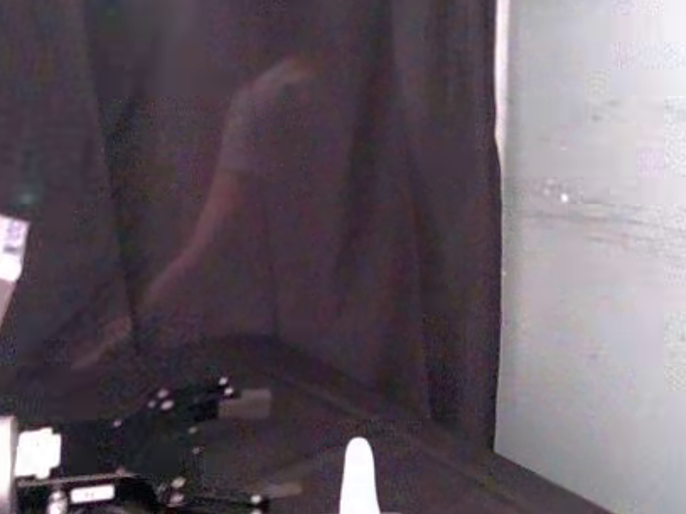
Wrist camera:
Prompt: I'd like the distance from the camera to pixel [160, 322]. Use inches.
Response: 32.0 inches.

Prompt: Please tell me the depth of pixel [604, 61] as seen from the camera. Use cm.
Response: 75.4 centimetres.

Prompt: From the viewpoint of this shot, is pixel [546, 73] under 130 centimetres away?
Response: Yep.

